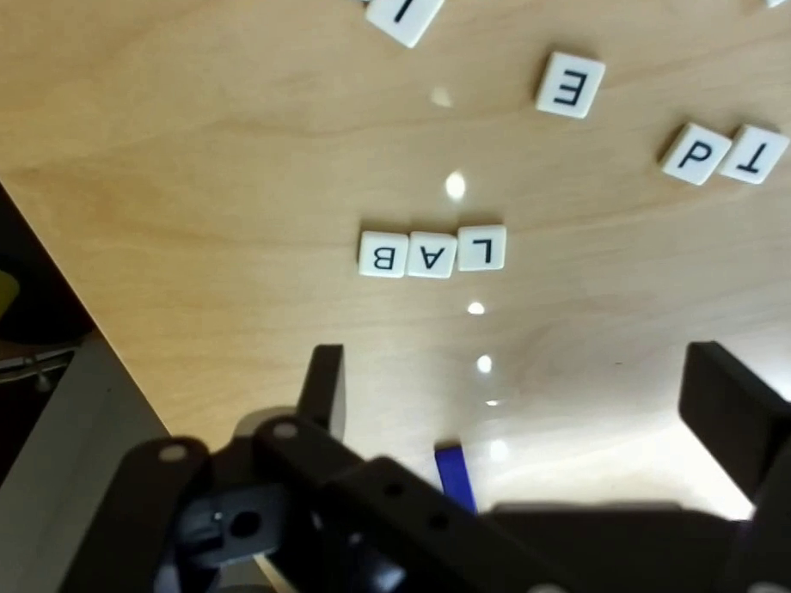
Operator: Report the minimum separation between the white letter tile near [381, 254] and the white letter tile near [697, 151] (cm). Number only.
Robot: 9.7
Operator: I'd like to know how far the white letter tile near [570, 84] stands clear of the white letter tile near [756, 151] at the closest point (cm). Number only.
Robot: 5.7
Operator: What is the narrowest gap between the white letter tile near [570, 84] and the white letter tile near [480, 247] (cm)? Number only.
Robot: 4.7
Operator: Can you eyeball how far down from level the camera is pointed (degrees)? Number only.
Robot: 52
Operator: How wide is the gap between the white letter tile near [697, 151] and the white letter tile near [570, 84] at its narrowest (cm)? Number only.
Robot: 3.6
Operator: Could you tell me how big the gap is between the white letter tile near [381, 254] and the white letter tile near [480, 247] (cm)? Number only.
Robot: 2.0
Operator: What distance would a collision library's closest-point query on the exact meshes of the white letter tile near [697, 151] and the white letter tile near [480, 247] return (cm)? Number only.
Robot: 6.0
